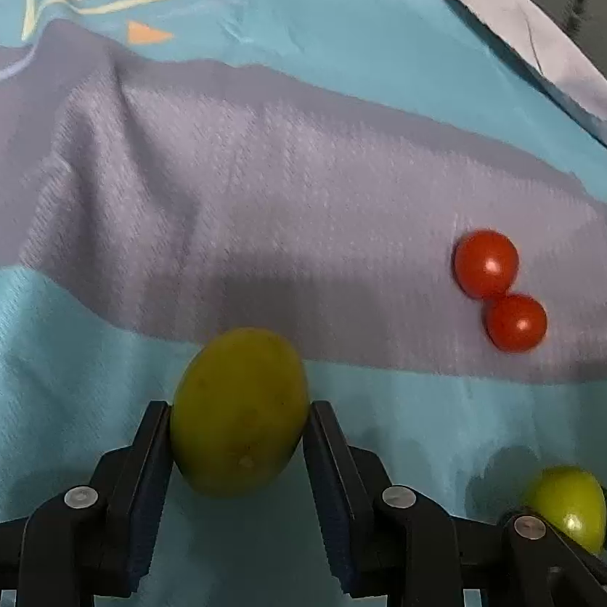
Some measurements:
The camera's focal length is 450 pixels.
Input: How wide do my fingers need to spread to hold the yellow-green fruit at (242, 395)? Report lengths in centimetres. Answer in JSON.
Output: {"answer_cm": 3.3}
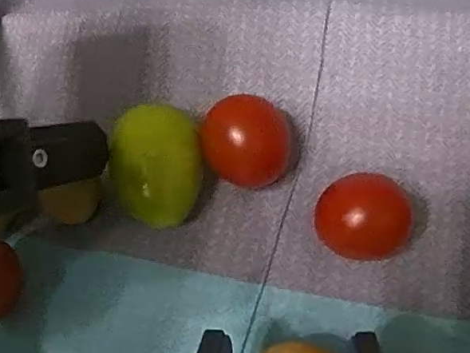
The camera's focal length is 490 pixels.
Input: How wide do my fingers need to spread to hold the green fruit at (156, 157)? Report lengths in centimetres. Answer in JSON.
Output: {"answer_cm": 3.1}
